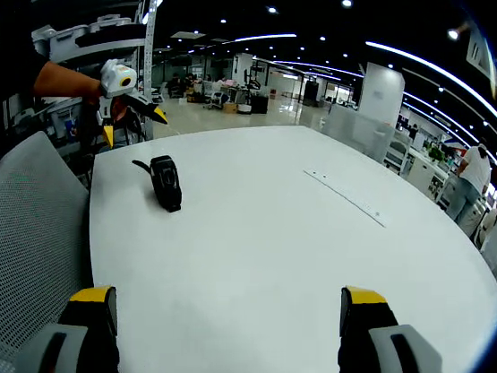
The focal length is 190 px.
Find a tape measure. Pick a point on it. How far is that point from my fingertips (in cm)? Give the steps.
Where the fingertips would meet: at (229, 288), depth ≈ 12.5 cm
Tape measure: at (167, 182), depth ≈ 33.6 cm
Ahead = object depth - fingertip depth = 33.6 - 12.5 = 21.1 cm
Right of the fingertips ≈ -10.7 cm
Down from the fingertips ≈ -9.7 cm
Straight-line distance = √(ahead² + right² + down²) = √(21.1² + (-10.7)² + (-9.7)²) = 25.6 cm
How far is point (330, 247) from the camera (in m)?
0.31
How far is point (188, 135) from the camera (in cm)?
73.2
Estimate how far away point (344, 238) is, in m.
0.33
